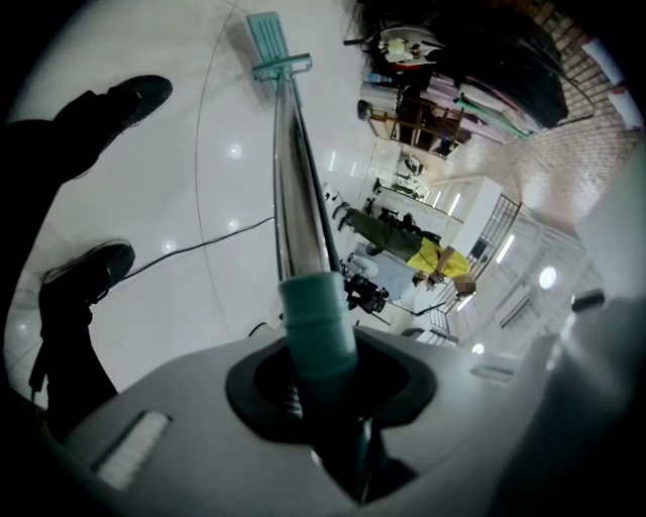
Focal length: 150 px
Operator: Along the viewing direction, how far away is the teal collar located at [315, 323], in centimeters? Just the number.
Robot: 7
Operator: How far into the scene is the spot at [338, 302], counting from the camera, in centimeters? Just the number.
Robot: 7
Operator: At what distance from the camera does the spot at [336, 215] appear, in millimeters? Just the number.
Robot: 1511
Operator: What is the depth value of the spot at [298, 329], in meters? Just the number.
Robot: 0.07
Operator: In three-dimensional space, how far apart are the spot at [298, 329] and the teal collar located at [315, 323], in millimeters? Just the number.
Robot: 9
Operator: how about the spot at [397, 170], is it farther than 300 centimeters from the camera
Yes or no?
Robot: Yes
